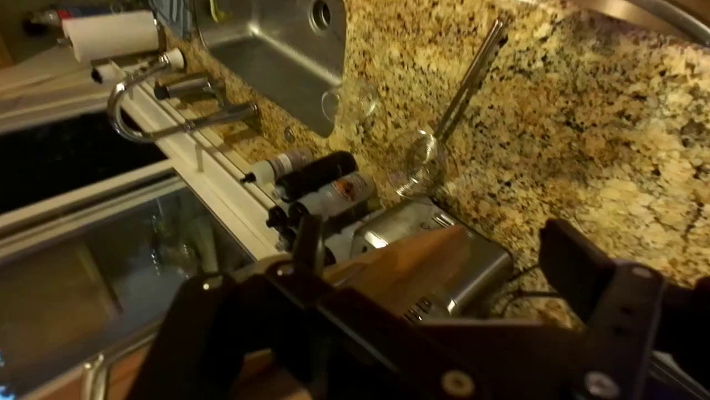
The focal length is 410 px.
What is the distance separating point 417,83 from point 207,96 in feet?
3.011

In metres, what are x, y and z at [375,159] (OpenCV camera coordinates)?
(0.042, -0.100, 0.971)

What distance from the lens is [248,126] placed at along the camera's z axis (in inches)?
53.38

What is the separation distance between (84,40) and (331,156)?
43.13 inches

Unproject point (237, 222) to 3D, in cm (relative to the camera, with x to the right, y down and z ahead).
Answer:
(-33.5, 6.0, 113.7)

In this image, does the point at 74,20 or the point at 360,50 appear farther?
the point at 74,20

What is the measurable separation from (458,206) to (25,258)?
1.512 metres

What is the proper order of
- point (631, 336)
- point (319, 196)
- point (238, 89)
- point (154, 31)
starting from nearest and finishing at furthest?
point (631, 336), point (319, 196), point (238, 89), point (154, 31)

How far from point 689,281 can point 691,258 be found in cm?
3.8

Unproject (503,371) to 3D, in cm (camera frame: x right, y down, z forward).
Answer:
(2.9, 3.4, 8.2)

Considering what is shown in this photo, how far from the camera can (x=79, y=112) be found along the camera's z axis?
4.814 feet

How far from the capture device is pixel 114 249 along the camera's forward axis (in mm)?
1605

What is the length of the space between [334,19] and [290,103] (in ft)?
0.953

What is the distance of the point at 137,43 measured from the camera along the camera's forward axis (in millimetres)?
1557

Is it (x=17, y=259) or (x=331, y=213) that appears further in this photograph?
(x=17, y=259)

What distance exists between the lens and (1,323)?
1424 mm

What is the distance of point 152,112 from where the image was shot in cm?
137.8

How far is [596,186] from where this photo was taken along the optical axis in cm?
62.3

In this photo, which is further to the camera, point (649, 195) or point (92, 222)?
point (92, 222)

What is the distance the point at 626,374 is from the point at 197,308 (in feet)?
0.294

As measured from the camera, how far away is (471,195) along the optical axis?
0.803 metres

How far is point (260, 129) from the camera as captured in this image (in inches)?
51.60

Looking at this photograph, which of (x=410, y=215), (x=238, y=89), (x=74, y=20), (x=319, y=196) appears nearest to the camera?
(x=410, y=215)
